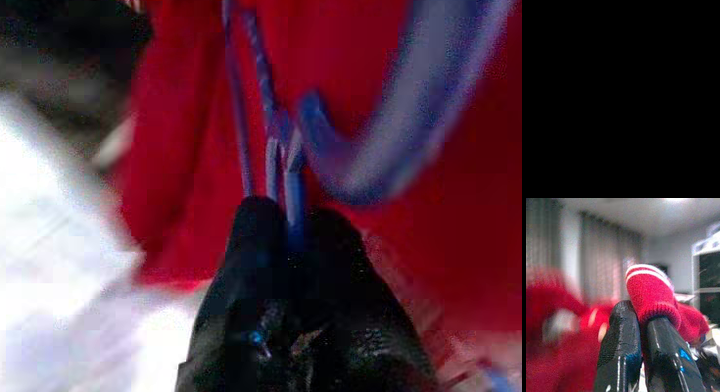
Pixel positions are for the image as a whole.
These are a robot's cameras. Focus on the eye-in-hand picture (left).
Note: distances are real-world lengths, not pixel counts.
(1) distance from the spot at pixel (293, 333) to the spot at pixel (413, 81)? Roughly is fine. Reply in plain English.
Solution: The real-world distance between the spot at pixel (293, 333) and the spot at pixel (413, 81) is approximately 4 cm.
(2) For this image, determine the depth of the spot at pixel (319, 264). Roughly is fine. Reply in plain English.
Solution: Looking through the camera, the spot at pixel (319, 264) is about 7 cm away.
(3) Next, the distance between the spot at pixel (402, 145) and the spot at pixel (311, 360). Roughly is fine. Reply in plain English.
Solution: The direct distance between the spot at pixel (402, 145) and the spot at pixel (311, 360) works out to 4 cm.
(4) Find the depth of the spot at pixel (420, 130). Roughly is fine. Reply in plain English.
Solution: The spot at pixel (420, 130) sits 6 cm from the camera.
(5) Measure the spot at pixel (319, 264) to the spot at pixel (303, 185), straight line. Roughly is fine. Reply in plain English.
Solution: The estimated distance from the spot at pixel (303, 185) to the spot at pixel (319, 264) is 2 cm.
(6) From the camera, how far is the spot at pixel (413, 81)? Roughly is fine. Reply in plain English.
Solution: As far as I can tell, the spot at pixel (413, 81) is 6 cm from the camera.
